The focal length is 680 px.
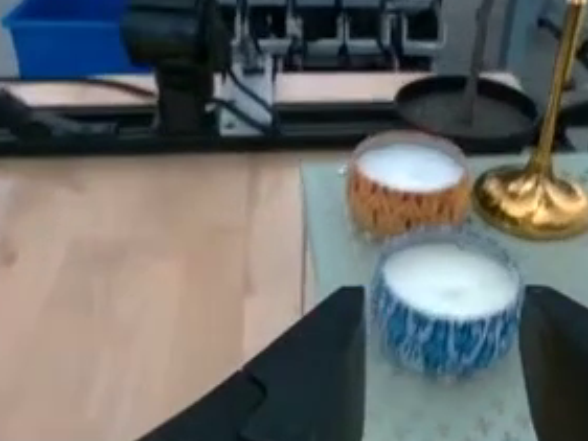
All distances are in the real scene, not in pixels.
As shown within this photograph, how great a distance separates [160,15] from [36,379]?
0.321m

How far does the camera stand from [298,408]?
0.219 feet

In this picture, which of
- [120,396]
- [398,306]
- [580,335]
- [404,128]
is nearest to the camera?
[580,335]

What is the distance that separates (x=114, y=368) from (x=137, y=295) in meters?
0.069

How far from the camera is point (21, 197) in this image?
2.042 feet

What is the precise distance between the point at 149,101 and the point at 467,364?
1.872 feet

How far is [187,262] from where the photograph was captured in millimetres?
544

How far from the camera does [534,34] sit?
10.211ft

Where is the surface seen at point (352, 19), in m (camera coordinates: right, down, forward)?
(0.206, -0.695, 2.307)

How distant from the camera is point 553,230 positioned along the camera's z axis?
1.103 ft

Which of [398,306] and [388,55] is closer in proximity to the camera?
[398,306]

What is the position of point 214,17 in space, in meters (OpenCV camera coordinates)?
(-0.071, -0.187, 0.627)

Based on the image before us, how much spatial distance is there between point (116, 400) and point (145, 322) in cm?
6.7

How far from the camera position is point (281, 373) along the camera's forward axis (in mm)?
75

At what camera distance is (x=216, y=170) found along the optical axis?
25.88 inches

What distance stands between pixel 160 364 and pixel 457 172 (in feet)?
0.803

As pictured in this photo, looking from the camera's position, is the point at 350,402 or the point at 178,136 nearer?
the point at 350,402

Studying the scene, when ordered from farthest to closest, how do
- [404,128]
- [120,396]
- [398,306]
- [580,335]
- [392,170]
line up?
1. [404,128]
2. [120,396]
3. [392,170]
4. [398,306]
5. [580,335]

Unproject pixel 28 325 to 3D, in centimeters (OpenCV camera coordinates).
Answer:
(-18.2, 7.2, 49.4)

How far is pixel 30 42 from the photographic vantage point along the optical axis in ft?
7.528

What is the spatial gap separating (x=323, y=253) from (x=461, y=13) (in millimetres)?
3314

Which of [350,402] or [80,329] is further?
[80,329]

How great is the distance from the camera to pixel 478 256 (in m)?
0.276
